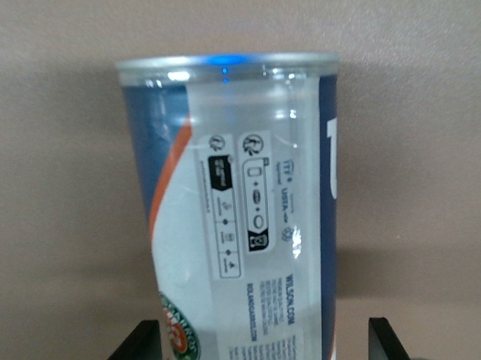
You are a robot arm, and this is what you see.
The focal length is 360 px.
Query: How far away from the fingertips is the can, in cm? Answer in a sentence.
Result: Measured from the fingertips, the can is 7.0 centimetres away.
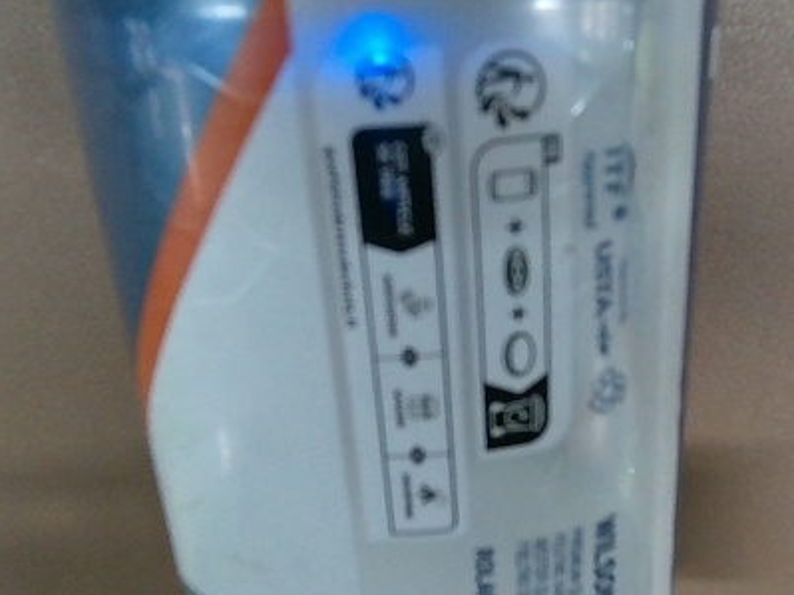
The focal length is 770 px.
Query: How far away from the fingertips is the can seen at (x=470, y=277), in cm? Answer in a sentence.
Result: Measured from the fingertips, the can seen at (x=470, y=277) is 11.1 centimetres away.
